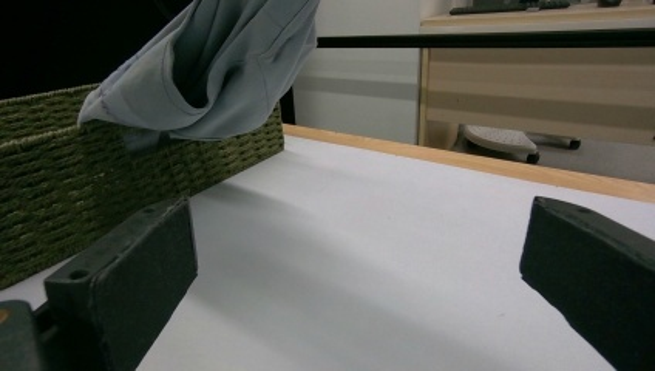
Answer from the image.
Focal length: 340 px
depth of the basket near [47, 169] = 11.9 inches
the spot at [121, 306] depth from viewpoint = 2.5 inches
the spot at [448, 257] depth (from camera) = 11.4 inches
the spot at [414, 252] observed depth = 11.7 inches
range delta the spot at [179, 163] minus the spot at [254, 16] = 6.5 inches
depth at the spot at [241, 243] = 12.9 inches
the spot at [590, 129] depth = 46.6 inches
